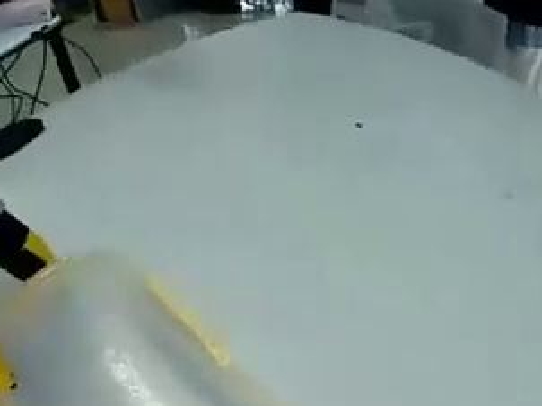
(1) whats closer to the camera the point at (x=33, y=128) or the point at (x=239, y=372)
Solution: The point at (x=239, y=372)
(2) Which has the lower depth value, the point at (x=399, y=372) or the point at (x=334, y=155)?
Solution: The point at (x=399, y=372)
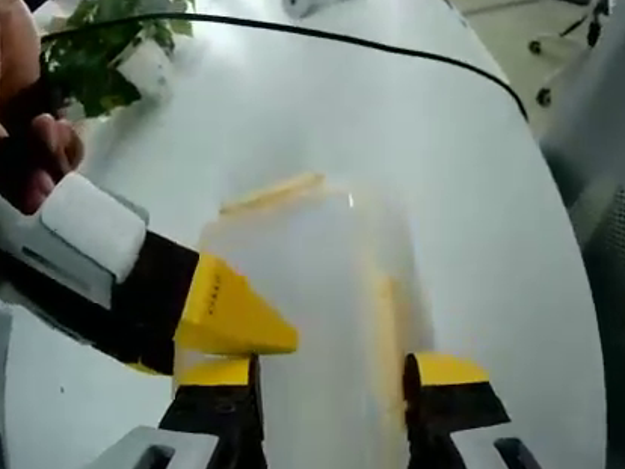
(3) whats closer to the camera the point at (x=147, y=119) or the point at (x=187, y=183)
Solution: The point at (x=187, y=183)
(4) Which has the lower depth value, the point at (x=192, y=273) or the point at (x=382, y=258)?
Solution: The point at (x=192, y=273)
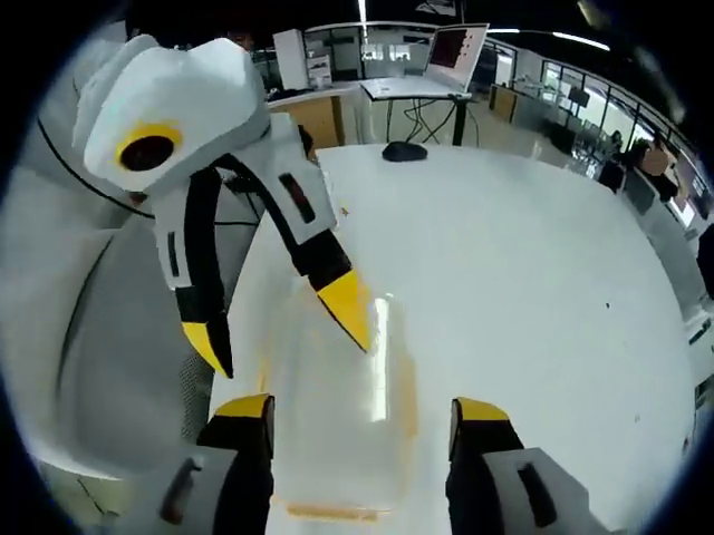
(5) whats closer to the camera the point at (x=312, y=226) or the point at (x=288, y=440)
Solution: The point at (x=312, y=226)
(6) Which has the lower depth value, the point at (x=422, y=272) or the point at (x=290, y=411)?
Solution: The point at (x=290, y=411)
